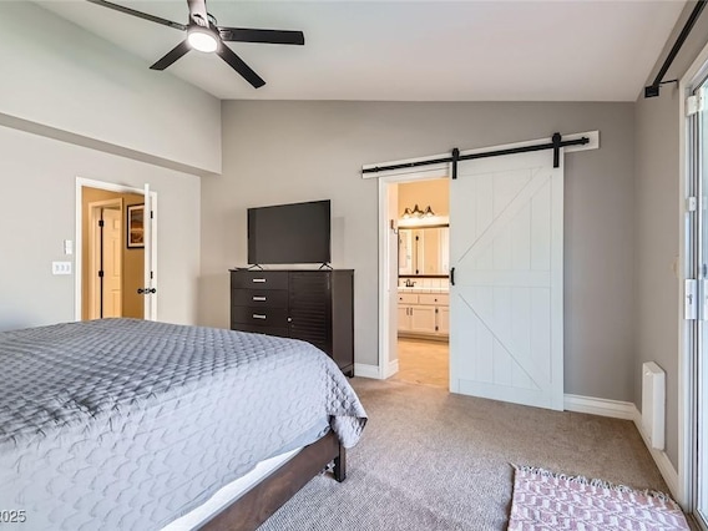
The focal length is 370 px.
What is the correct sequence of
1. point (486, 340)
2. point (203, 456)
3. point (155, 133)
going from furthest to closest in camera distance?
point (155, 133)
point (486, 340)
point (203, 456)

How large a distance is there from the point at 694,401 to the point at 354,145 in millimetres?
3326

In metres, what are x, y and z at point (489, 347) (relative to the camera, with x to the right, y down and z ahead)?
(1.19, 0.72, 3.29)

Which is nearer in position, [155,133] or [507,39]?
[507,39]

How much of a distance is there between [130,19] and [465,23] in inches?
103

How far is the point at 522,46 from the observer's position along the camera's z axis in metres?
2.32

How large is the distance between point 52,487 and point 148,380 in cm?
39

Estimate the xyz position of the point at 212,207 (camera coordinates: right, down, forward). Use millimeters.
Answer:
(-1838, -753, 4863)

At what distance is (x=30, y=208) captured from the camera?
3.24 m

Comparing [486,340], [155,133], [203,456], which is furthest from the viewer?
[155,133]

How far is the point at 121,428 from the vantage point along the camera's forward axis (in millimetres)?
1049

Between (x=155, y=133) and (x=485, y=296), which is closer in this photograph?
(x=485, y=296)

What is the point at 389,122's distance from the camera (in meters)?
3.78

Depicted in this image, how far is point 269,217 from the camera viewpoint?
4297mm

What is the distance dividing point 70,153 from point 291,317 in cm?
260

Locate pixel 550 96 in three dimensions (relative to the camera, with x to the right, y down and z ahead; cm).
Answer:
(156, -135, 298)

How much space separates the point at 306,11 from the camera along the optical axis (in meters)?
2.39

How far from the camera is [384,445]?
7.84 feet

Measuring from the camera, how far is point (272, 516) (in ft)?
5.61

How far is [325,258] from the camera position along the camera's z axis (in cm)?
395

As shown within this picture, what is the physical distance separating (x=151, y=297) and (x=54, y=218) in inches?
46.0

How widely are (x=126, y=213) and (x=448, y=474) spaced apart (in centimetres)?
515

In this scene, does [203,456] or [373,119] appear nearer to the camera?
[203,456]
